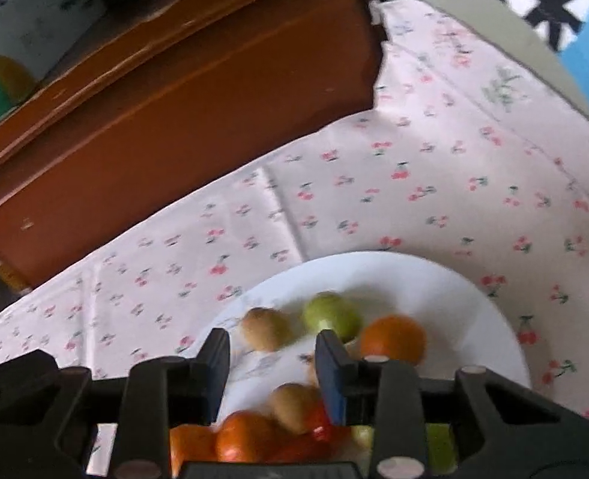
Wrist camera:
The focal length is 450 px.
1. Does the spot at pixel x=203, y=408 lie farther from the camera than the spot at pixel x=366, y=231? (Y/N)
N
2. depth of the spot at pixel x=514, y=142
Looks like 9.4 inches.
3. I want the one farther from the camera, the spot at pixel x=8, y=71 or the spot at pixel x=335, y=329.
the spot at pixel x=8, y=71
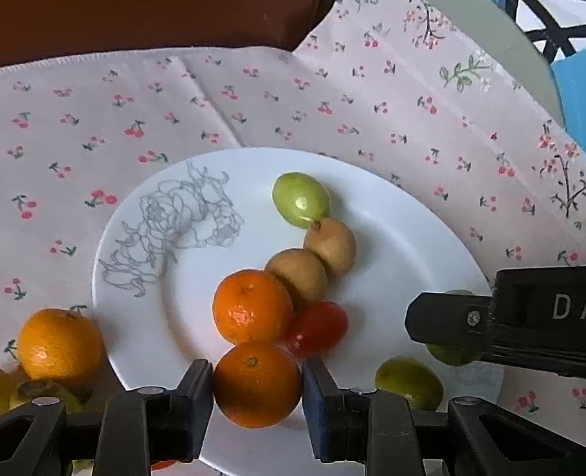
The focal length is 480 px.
4. Does the spot at pixel x=298, y=357 lie farther from the camera than the spot at pixel x=380, y=116? (Y/N)
N
5. depth of the spot at pixel x=41, y=34
Looks like 12.0 inches.
6. I want the one farther from the camera, the spot at pixel x=493, y=163 or the spot at pixel x=439, y=320.
the spot at pixel x=493, y=163
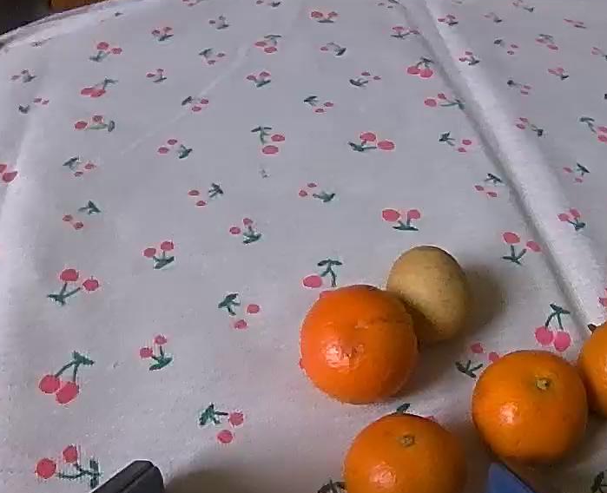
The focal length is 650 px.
7. Does the spot at pixel x=161, y=417 lie farther from the camera than the spot at pixel x=123, y=214? (Y/N)
N
8. depth of the spot at pixel x=572, y=102
Looks like 11.8 inches.
9. I want the one farther from the camera, the spot at pixel x=400, y=231 or the spot at pixel x=254, y=454.
the spot at pixel x=400, y=231
